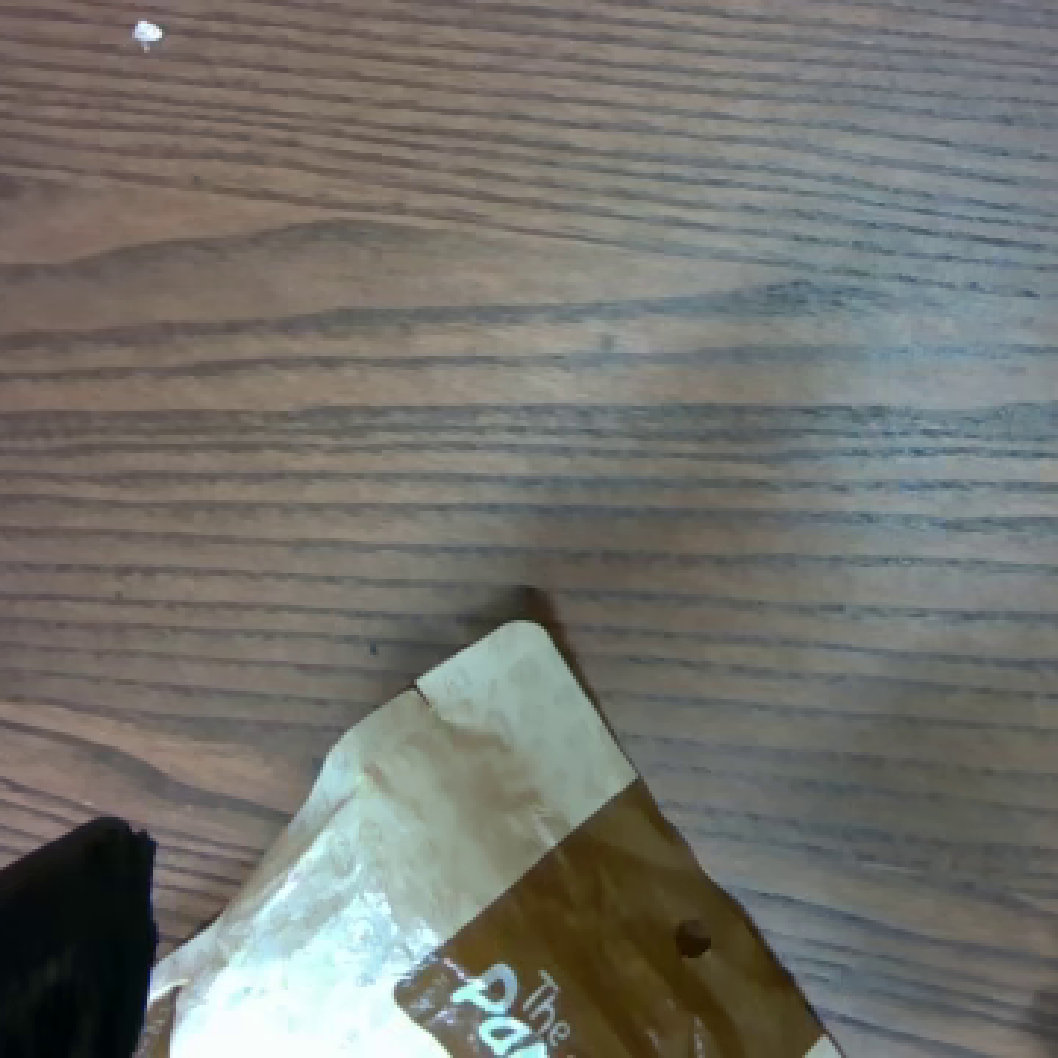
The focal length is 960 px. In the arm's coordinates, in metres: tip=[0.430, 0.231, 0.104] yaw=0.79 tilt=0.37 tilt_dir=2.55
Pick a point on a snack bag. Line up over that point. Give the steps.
Snack bag: at (477, 912)
Spot straight below the gripper: (695, 655)
Error right in the image ≈ -0.041 m
Error up in the image ≈ -0.046 m
Image right, in the arm's axes = (cos(yaw), sin(yaw)) = (cos(0.79), sin(0.79)) = (0.704, 0.710)
Image up, in the arm's axes = (-sin(yaw), cos(yaw)) = (-0.710, 0.704)
Move = error right * image right + error up * image up = -0.041 * (0.704, 0.710) + (-0.046) * (-0.710, 0.704) = (0.004, -0.061) m
Target = tip + move = (0.430, 0.231) + (0.004, -0.061) = (0.434, 0.170) m
Length of the move = sqrt(0.004^2 + (-0.061)^2) = 0.061 m
Lined up before moving (within 0.02 m)? 0.061 >= 0.02, so no
